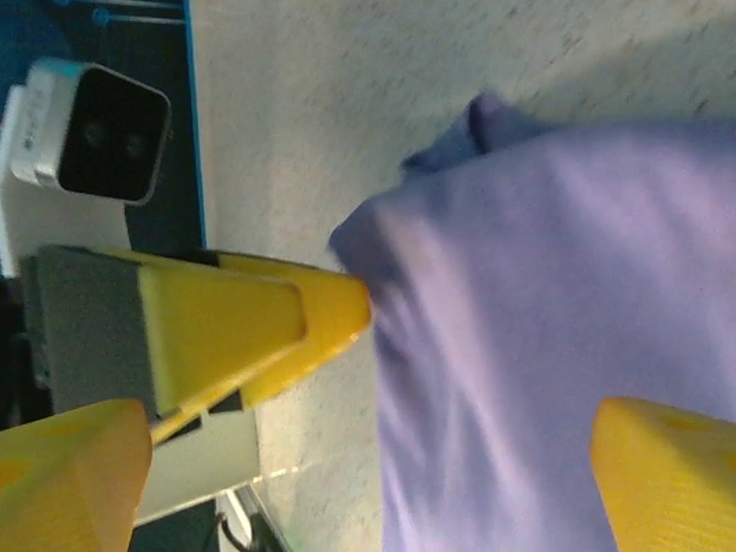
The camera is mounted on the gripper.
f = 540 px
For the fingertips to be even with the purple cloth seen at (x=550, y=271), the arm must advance 0.071 metres.
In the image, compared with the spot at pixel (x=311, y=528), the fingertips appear higher.
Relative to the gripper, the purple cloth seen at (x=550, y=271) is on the right.
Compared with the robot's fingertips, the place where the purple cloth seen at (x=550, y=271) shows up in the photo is higher.
